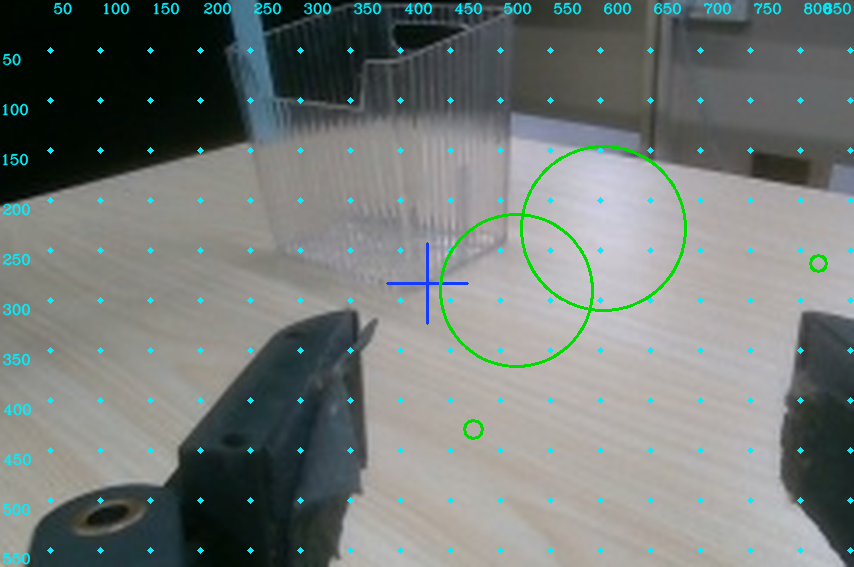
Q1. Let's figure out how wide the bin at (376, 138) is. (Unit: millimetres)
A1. 123

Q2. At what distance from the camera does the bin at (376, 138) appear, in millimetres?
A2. 323

